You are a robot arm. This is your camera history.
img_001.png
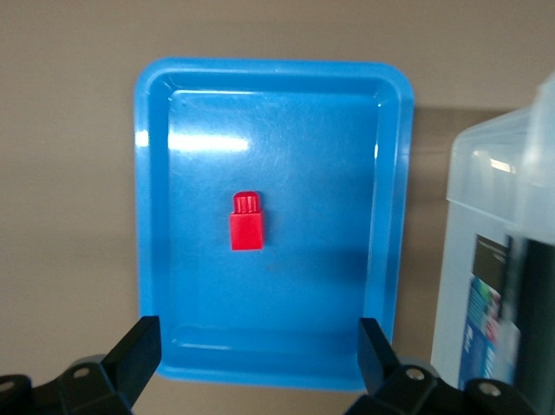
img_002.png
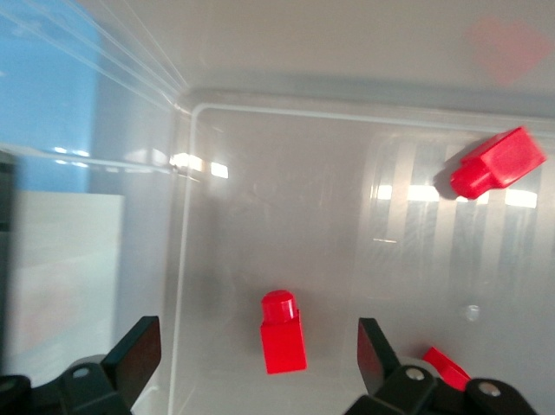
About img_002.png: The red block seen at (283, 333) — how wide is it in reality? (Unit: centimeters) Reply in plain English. 3.2 centimetres, roughly.
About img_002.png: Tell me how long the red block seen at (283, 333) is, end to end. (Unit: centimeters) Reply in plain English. It comes to about 6.2 centimetres.
